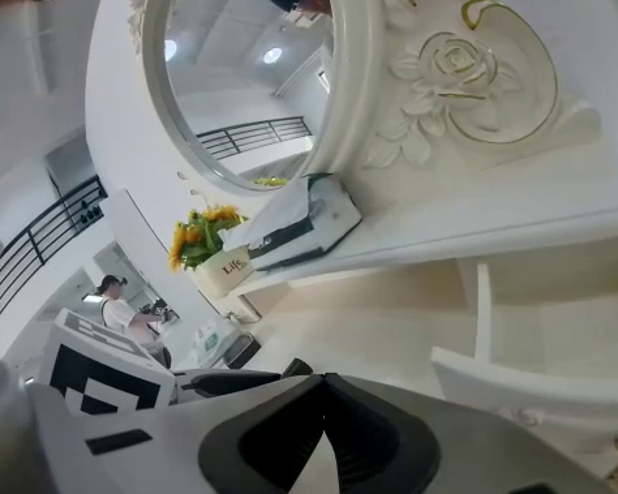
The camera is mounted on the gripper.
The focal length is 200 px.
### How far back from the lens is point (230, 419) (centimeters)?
About 5.5 centimeters

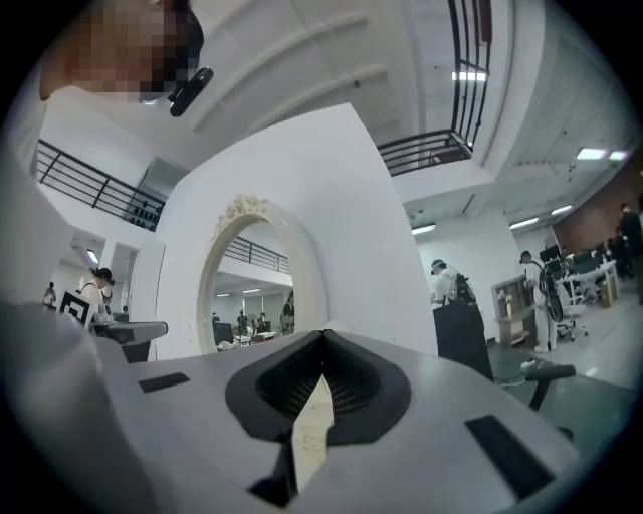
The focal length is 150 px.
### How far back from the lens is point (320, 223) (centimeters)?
About 36.6 centimeters

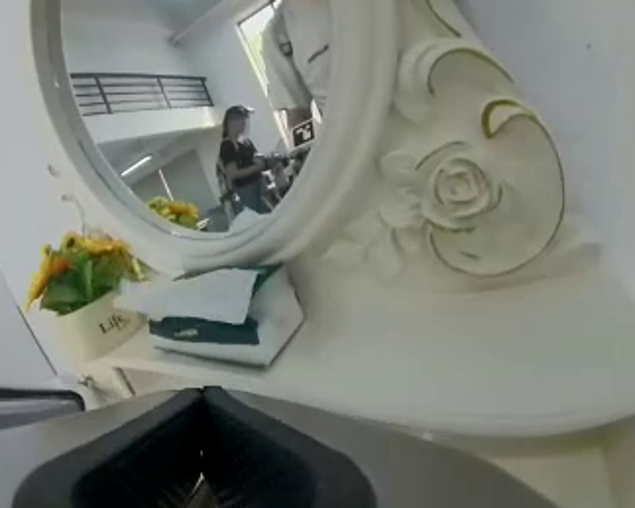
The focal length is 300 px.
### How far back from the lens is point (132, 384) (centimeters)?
About 37.3 centimeters

